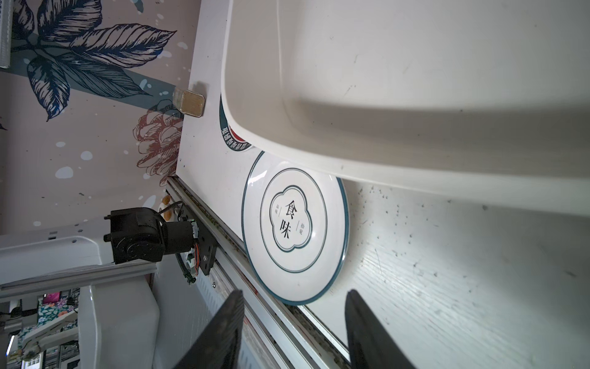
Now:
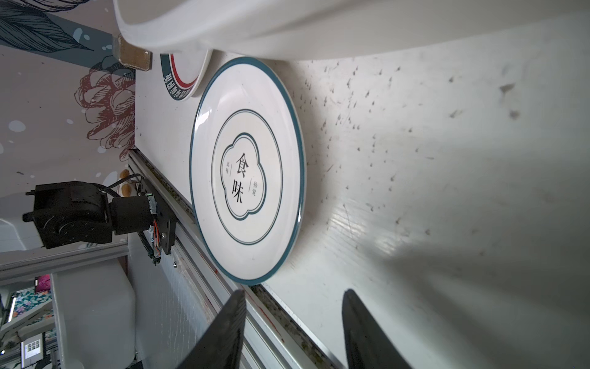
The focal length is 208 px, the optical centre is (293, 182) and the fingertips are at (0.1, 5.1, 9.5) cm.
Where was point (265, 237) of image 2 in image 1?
[310, 268]
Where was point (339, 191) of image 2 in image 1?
[371, 239]
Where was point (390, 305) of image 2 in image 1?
[410, 325]
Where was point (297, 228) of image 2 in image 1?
[341, 264]
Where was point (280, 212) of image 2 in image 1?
[324, 250]
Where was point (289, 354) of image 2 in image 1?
[323, 363]
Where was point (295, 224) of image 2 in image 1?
[340, 260]
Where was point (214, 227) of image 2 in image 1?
[262, 255]
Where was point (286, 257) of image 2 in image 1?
[331, 285]
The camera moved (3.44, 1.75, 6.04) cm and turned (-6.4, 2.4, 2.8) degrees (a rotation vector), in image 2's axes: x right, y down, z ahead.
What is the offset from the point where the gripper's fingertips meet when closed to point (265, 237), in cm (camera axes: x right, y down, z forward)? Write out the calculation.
Same point in image 1: (310, 268)
Lens distortion: small
Without the rotation = (310, 268) rotated by (6.4, -2.4, -2.8) degrees = (304, 241)
Disparity in x = 304 − 265 = 39 px
Pixels from centre = 304 − 293 = 11 px
Depth = (focal length × move right − pixels from centre × move ahead) / disparity = (208 × 3.44 − 11 × 6.04) / 39 = (715.52 − 66.44) / 39 = 649.08 / 39 = 16.6 cm
Right of the camera ≈ -2.2 cm
Down from the camera ≈ 4.2 cm
Offset = (right, down, depth) − fingertips = (-2.2, 4.2, 16.6) − (0.1, 5.1, 9.5) = (-2.3, -0.9, 7.1) cm
Between the fingers? no
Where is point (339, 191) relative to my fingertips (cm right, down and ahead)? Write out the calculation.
Same point in image 1: (371, 239)
Lens distortion: small
Without the rotation = (371, 239) rotated by (6.4, -2.4, -2.8) degrees = (362, 211)
Disparity in x = 362 − 339 = 23 px
Pixels from centre = 362 − 293 = 69 px
Depth = (focal length × move right − pixels from centre × move ahead) / disparity = (208 × 3.44 − 69 × 6.04) / 23 = (715.52 − 416.76) / 23 = 298.76 / 23 = 13.0 cm
Right of the camera = (x − centre x) × depth / focal length = (339 − 293) × 13.0 / 208 = 2.9 cm
Down from the camera = (y − centre y) × depth / focal length = (191 − 182) × 13.0 / 208 = 0.6 cm
Offset = (right, down, depth) − fingertips = (2.9, 0.6, 13.0) − (0.1, 5.1, 9.5) = (2.8, -4.5, 3.5) cm
Between the fingers? no
